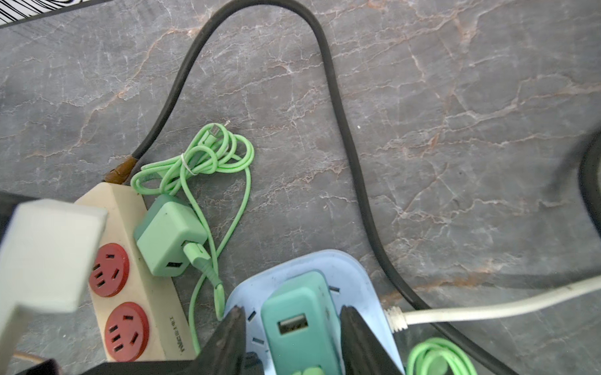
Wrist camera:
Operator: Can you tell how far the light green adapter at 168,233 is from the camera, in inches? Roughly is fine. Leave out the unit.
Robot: 6
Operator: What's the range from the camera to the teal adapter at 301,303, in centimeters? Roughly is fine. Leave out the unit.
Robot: 9
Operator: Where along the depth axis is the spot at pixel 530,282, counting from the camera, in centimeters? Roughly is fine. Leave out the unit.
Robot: 14
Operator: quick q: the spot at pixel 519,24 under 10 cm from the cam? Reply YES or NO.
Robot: NO
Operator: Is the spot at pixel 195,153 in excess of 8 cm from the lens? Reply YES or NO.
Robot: YES
